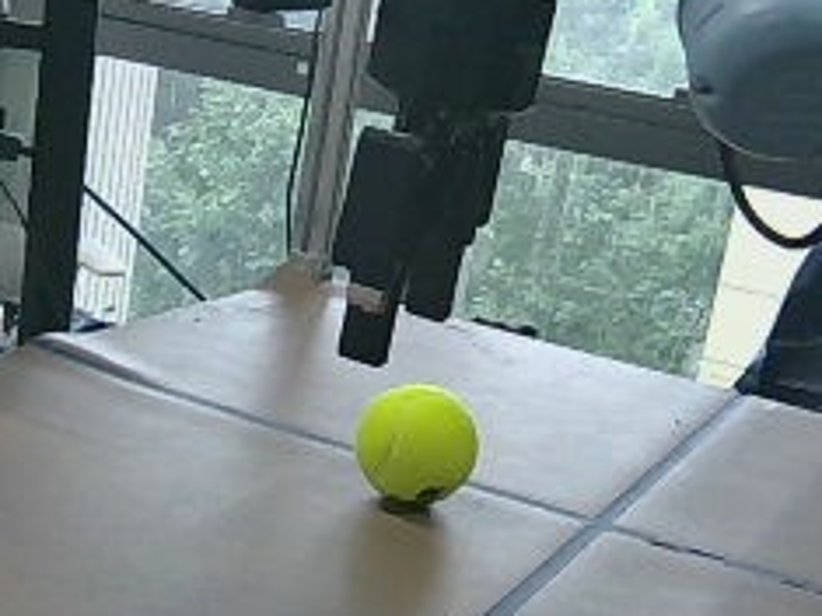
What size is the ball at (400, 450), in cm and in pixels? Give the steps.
True size ≈ 6.7 cm
Edge pixels: (362, 470), (471, 415)
Size in pixels = √((471 - 362)² + (470 - 415)²) = 122 px
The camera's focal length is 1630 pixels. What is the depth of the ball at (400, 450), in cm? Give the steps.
Distance from the camera = focal length × true size / size in pixels = 1630 × 6.7 / 122 = 89.5 cm
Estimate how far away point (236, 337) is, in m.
1.204
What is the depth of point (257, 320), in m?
1.260
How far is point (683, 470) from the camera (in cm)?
106.0
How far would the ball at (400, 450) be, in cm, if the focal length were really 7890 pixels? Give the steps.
Distance from the camera = focal length × true size / size in pixels = 7890 × 6.7 / 122 = 433.3 cm
